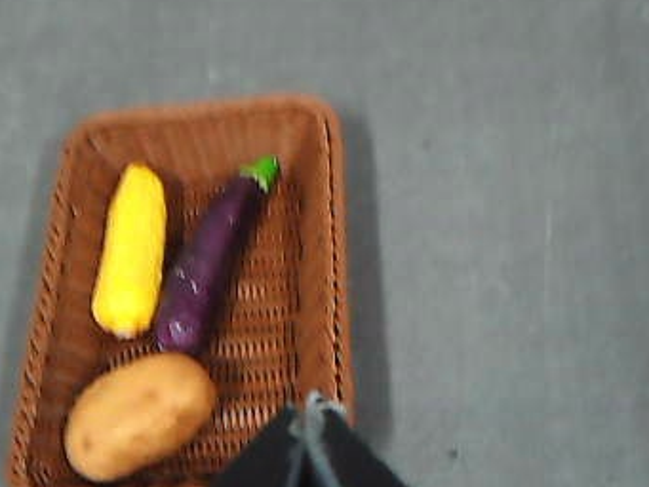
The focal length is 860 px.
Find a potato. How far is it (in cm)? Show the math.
Location: (145, 408)
Edges: (66, 447), (212, 381)
Size in pixels = sqrt((212 - 66)**2 + (447 - 381)**2) = 160 px
Actual size ~ 8.8 cm
Distance = focal length * actual size / size in pixels = 860 * 8.8 / 160 = 47.3 cm
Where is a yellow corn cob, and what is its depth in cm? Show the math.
Location: (134, 252)
Edges: (104, 246), (162, 256)
Size in pixels = sqrt((162 - 104)**2 + (256 - 246)**2) = 59 px
Actual size ~ 3.8 cm
Distance = focal length * actual size / size in pixels = 860 * 3.8 / 59 = 55.4 cm
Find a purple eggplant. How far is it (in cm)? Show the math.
Location: (196, 284)
Edges: (190, 241), (235, 260)
Size in pixels = sqrt((235 - 190)**2 + (260 - 241)**2) = 49 px
Actual size ~ 3.2 cm
Distance = focal length * actual size / size in pixels = 860 * 3.2 / 49 = 56.2 cm
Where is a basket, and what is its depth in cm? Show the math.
Location: (282, 341)
Edges: (33, 314), (347, 300)
Size in pixels = sqrt((347 - 33)**2 + (314 - 300)**2) = 314 px
Actual size ~ 19.1 cm
Distance = focal length * actual size / size in pixels = 860 * 19.1 / 314 = 52.3 cm
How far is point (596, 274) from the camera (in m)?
0.571
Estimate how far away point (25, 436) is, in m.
0.478
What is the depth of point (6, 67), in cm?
72.3
